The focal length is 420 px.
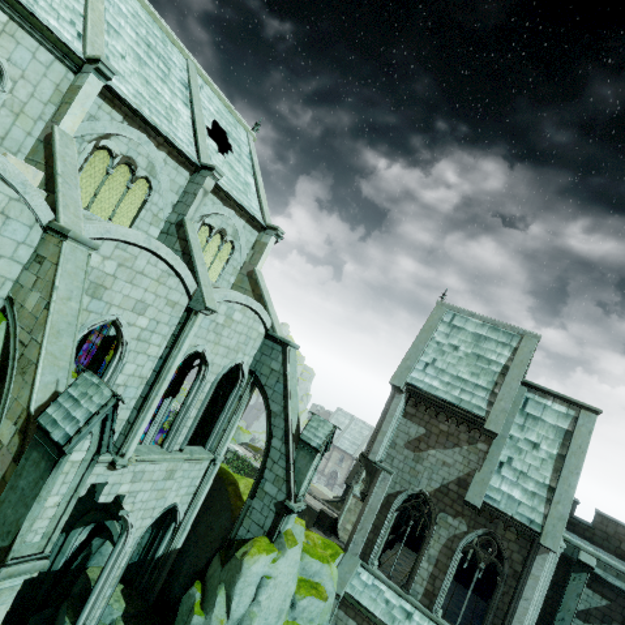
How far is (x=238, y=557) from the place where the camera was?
16.7m

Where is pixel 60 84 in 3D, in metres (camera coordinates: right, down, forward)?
(-7.86, -7.14, 12.21)

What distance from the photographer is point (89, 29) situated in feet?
42.5

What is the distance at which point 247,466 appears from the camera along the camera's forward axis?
52071 mm

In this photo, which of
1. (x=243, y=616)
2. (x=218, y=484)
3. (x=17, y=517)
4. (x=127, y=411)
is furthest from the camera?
(x=218, y=484)

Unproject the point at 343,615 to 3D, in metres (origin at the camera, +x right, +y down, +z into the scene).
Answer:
(1.39, 13.81, 20.39)

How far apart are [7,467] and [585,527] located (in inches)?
1064

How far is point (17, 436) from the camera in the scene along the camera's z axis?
8551 mm

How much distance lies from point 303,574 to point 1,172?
60.7 ft

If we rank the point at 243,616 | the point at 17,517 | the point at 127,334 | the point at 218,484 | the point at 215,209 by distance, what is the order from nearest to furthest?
the point at 17,517, the point at 127,334, the point at 243,616, the point at 215,209, the point at 218,484

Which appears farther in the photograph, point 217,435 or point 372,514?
point 372,514

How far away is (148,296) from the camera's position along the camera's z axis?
13970 millimetres

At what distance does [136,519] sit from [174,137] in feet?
51.1

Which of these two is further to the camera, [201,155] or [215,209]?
[215,209]

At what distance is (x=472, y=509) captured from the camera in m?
20.0

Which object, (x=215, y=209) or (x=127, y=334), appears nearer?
(x=127, y=334)

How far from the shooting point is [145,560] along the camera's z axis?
2006 centimetres

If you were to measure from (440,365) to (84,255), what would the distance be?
1810 cm

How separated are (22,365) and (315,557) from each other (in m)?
15.1

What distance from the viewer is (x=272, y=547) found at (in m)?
17.5

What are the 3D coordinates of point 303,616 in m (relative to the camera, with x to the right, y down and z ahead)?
(-0.41, 12.10, 17.73)

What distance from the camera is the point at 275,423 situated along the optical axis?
19098mm

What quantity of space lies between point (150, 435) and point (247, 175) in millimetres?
15012
